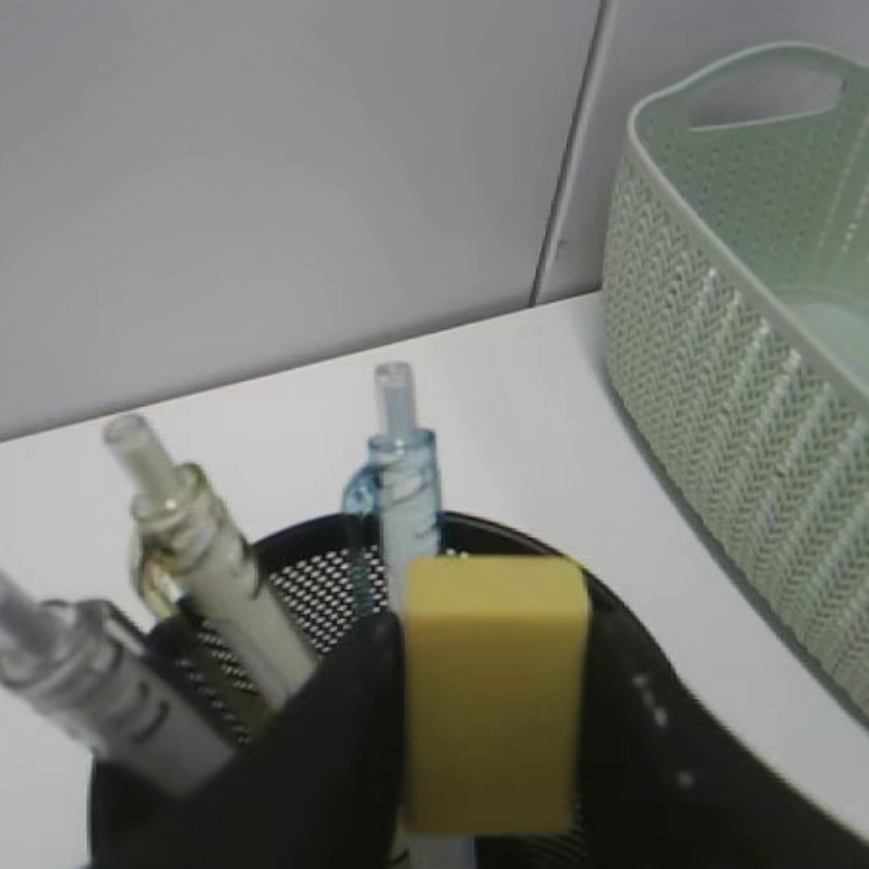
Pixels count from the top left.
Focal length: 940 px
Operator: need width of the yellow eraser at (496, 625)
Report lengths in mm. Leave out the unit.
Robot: 19
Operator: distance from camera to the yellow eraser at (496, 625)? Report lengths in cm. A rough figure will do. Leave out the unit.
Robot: 10
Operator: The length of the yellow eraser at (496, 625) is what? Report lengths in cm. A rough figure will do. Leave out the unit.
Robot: 3
